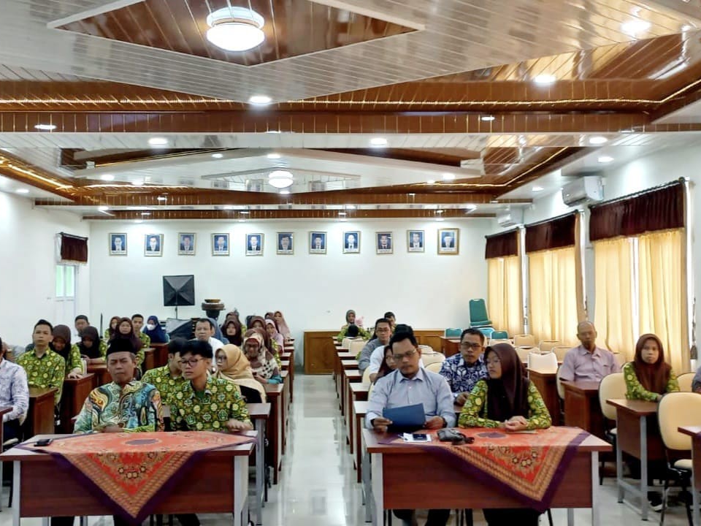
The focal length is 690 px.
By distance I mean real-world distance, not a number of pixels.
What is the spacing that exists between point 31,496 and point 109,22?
2768 millimetres

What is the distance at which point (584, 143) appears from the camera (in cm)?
746

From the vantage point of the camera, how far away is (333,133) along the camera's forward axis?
681cm

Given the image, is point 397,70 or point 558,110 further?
point 558,110

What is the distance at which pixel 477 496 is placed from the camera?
3.89 metres

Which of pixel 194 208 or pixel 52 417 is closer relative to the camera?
pixel 52 417

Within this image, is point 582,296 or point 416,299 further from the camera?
point 416,299

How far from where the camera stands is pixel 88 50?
4.49m

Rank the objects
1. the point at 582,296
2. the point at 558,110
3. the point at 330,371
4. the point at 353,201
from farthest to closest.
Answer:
1. the point at 330,371
2. the point at 353,201
3. the point at 582,296
4. the point at 558,110

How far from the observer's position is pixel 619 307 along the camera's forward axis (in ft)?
30.1

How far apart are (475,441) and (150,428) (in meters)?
1.99

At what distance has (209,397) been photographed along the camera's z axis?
4444 mm

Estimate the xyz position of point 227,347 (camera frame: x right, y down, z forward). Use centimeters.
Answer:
(-121, 83, 669)

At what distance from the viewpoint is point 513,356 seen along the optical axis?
14.6 ft

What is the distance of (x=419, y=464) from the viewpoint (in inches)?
154

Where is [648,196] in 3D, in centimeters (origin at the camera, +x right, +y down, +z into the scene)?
(350, -79, 818)

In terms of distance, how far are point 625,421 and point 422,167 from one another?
4704 mm

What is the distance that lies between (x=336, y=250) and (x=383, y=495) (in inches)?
466

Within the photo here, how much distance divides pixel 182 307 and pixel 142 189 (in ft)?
11.9

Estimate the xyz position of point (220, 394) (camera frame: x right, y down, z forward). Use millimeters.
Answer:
(-849, 862, 4458)

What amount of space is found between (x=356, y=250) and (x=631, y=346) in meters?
7.71

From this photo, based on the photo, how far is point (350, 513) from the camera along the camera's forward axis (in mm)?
5428

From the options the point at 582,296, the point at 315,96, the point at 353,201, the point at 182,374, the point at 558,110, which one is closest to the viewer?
the point at 182,374
